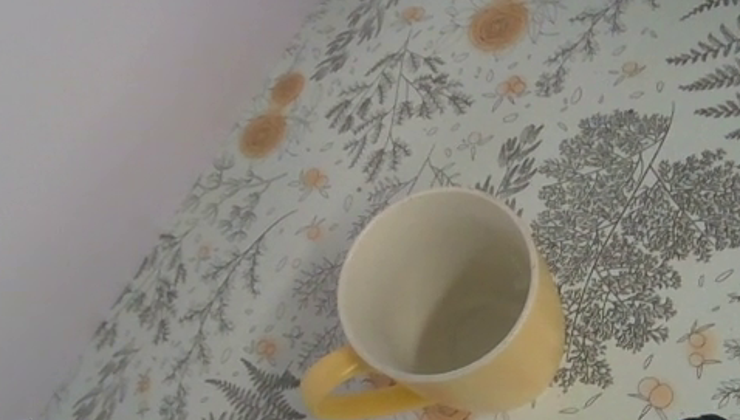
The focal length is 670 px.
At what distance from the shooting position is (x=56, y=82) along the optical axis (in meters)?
0.397

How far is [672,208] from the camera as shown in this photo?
0.337 meters

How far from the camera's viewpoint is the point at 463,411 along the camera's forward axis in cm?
33.6

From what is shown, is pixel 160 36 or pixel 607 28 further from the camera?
pixel 160 36

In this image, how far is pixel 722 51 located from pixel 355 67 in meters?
0.231

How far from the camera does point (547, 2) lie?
43.0 cm

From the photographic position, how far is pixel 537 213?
0.368 meters

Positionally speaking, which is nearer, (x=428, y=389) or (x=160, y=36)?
(x=428, y=389)

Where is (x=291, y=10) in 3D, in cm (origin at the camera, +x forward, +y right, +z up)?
(51.7, -6.1, 15.4)

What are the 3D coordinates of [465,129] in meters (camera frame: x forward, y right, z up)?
(0.414, 0.057, 0.049)

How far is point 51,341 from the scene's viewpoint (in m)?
0.453

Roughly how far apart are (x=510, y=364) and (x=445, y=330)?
8.3cm

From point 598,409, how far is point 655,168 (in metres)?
0.127

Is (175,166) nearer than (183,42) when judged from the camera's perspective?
No

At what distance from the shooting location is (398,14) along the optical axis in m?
0.485

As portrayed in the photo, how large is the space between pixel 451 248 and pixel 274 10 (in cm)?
28.4

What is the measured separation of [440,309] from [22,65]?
275 mm

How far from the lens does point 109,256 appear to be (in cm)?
46.6

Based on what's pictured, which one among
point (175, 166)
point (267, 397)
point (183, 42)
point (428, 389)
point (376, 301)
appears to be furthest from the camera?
point (175, 166)

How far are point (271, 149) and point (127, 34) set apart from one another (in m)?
0.123

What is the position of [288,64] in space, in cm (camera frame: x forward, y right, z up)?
(51.4, -6.3, 11.2)

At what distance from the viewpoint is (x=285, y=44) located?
52.3cm

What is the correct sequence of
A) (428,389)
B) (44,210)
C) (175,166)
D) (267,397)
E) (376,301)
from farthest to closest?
(175,166) → (44,210) → (267,397) → (376,301) → (428,389)
